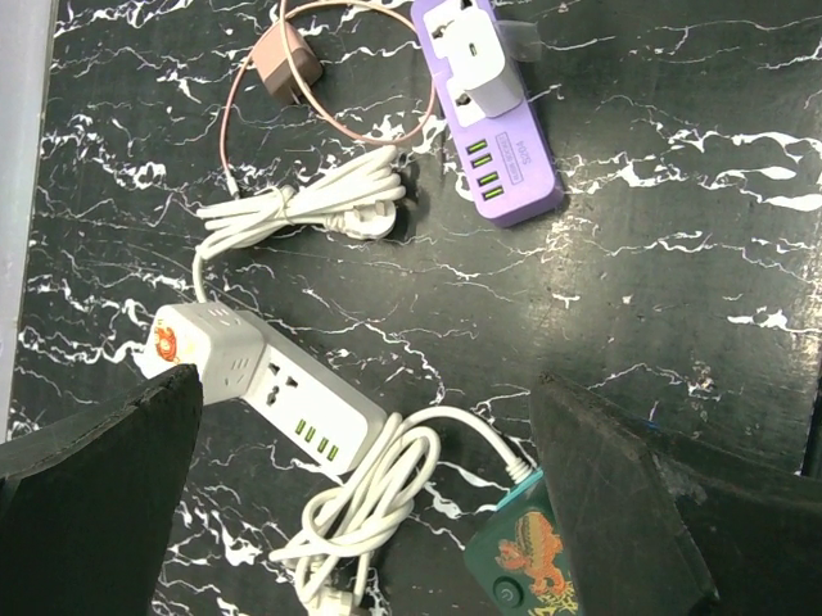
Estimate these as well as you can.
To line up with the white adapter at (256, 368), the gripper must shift left.
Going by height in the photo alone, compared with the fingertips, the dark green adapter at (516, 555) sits lower.
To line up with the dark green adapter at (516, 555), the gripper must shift right.
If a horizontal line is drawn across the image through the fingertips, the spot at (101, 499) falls below it.
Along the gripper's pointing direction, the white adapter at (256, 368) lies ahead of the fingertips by 0.151 m.
